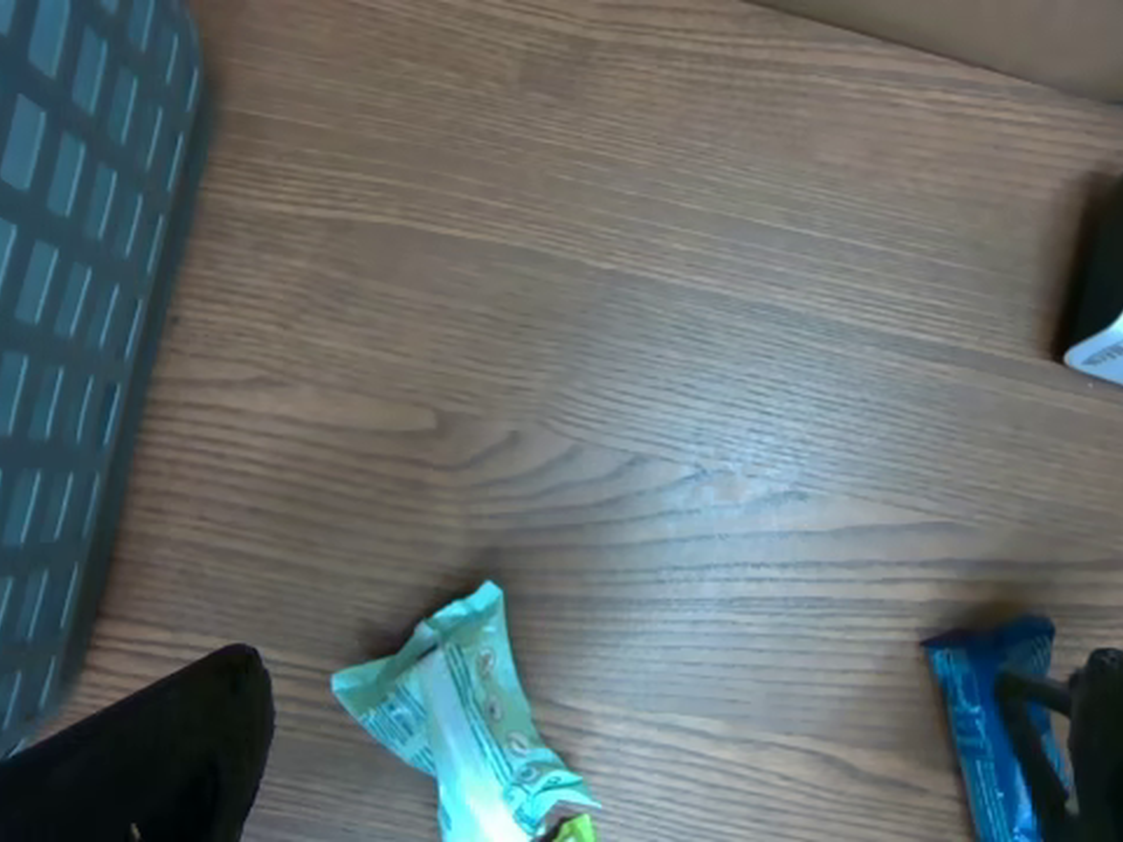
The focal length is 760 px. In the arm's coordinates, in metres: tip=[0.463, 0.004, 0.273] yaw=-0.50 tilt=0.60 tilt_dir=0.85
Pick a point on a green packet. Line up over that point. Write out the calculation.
Green packet: at (436, 700)
Going straight down, the gripper lands at: (573, 565)
Gap right in the picture: about -0.057 m
Gap up in the picture: about -0.053 m
Picture right, in the arm's axes = (cos(yaw), sin(yaw)) = (cos(-0.50), sin(-0.50)) = (0.878, -0.479)
Picture up, in the arm's axes = (-sin(yaw), cos(yaw)) = (0.479, 0.878)
Move = gap right * picture right + gap up * picture up = -0.057 * (0.878, -0.479) + (-0.053) * (0.479, 0.878) = (-0.075, -0.019) m
Goal = tip + move = (0.463, 0.004) + (-0.075, -0.019) = (0.388, -0.015) m
Length of the move = sqrt((-0.075)^2 + (-0.019)^2) = 0.077 m
Already lined up (within 0.02 m)? 0.077 >= 0.02, so no
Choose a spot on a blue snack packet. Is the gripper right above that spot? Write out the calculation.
Blue snack packet: at (1002, 798)
Going straight down, the gripper lands at: (573, 565)
Gap right in the picture: about 0.032 m
Gap up in the picture: about -0.006 m
Picture right, in the arm's axes = (cos(yaw), sin(yaw)) = (cos(-0.50), sin(-0.50)) = (0.878, -0.479)
Picture up, in the arm's axes = (-sin(yaw), cos(yaw)) = (0.479, 0.878)
Move = gap right * picture right + gap up * picture up = 0.032 * (0.878, -0.479) + (-0.006) * (0.479, 0.878) = (0.025, -0.021) m
Goal = tip + move = (0.463, 0.004) + (0.025, -0.021) = (0.488, -0.017) m
Length of the move = sqrt(0.025^2 + (-0.021)^2) = 0.033 m
Lined up (within 0.02 m)? 0.033 >= 0.02, so no
